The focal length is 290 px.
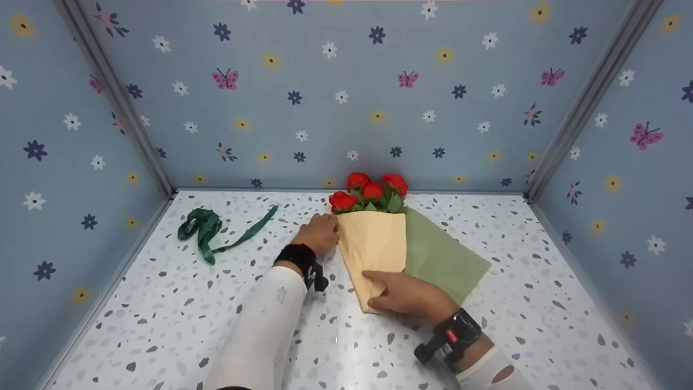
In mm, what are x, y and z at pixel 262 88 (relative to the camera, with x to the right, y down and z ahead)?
(-239, -287, 743)

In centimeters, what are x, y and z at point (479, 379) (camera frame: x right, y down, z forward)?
(20.1, 29.3, 46.1)

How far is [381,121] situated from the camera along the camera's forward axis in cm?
80.3

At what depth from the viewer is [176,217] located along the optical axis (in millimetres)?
814

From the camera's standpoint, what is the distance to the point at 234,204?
2.816ft

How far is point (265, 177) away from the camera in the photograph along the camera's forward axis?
0.924 meters

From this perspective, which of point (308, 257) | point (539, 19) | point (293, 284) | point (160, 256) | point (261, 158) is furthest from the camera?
point (261, 158)

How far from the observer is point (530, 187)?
960 millimetres

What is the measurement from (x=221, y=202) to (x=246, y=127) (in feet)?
0.796

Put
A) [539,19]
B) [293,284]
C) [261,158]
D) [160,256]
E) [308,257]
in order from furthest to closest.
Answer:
1. [261,158]
2. [160,256]
3. [539,19]
4. [308,257]
5. [293,284]

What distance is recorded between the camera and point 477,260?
2.416 ft

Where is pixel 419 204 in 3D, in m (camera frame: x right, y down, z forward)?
(0.201, 0.017, 0.886)

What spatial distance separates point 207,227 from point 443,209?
674 millimetres

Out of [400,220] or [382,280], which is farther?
[400,220]

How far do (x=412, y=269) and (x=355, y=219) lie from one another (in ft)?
0.664

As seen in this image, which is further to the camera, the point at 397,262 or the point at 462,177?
the point at 462,177

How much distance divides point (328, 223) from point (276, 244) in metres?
0.155

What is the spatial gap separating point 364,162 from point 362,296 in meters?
0.417

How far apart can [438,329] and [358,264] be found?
25.3cm

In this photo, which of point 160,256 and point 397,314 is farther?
point 160,256

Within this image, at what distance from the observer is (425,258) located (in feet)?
2.422

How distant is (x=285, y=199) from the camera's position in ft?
2.883

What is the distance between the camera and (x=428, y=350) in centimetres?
52.5
